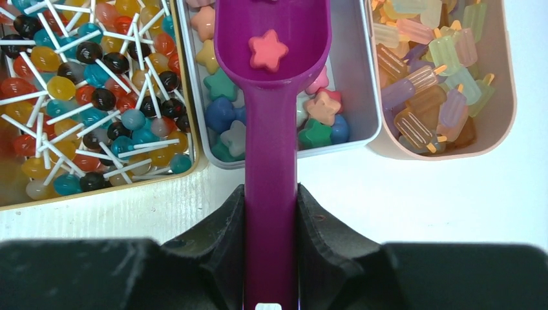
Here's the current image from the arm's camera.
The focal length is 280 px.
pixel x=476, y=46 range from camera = 20.2 cm
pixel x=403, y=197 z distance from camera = 21.8 cm
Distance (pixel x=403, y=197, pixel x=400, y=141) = 5.2 cm
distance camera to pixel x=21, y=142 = 16.4 cm
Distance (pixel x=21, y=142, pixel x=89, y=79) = 5.4 cm
